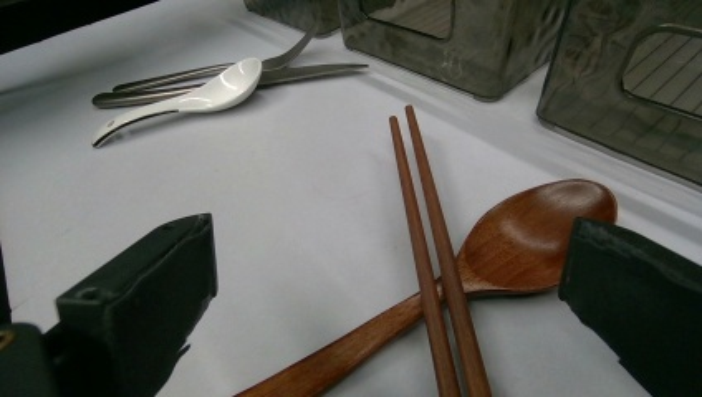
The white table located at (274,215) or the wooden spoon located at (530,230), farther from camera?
the white table
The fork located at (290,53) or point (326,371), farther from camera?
the fork located at (290,53)
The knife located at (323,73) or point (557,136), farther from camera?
the knife located at (323,73)
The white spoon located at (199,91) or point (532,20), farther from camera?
the white spoon located at (199,91)
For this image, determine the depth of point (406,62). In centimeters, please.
25.8cm
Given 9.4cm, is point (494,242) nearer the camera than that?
no
